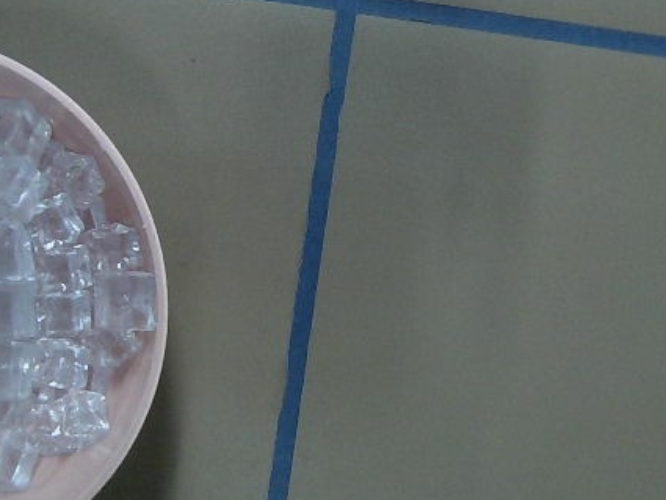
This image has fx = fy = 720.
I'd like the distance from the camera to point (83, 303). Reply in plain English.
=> 12.0 inches, roughly.
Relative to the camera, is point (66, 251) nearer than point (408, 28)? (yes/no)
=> Yes
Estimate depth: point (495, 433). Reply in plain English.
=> It's roughly 14.5 inches from the lens.
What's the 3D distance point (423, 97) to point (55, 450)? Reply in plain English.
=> It comes to 9.4 inches.
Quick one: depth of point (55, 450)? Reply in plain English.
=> About 11.9 inches from the camera.
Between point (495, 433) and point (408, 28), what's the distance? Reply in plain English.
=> Roughly 8.2 inches.
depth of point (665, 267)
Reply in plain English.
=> Maybe 14.7 inches.
